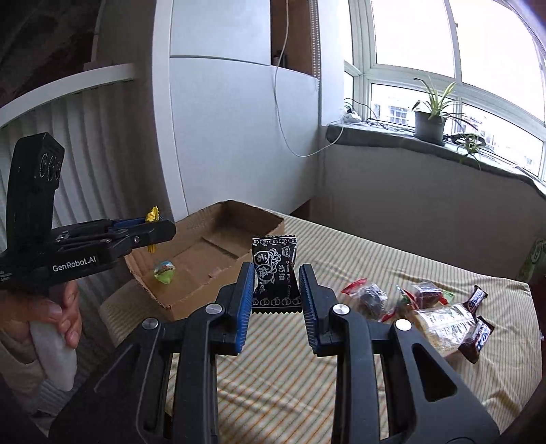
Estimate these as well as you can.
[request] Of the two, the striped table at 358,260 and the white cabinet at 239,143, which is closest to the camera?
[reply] striped table
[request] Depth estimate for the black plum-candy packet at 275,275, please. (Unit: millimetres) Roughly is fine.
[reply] 114
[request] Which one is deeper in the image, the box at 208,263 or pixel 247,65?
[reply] pixel 247,65
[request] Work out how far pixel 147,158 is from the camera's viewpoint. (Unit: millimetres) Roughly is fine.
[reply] 375
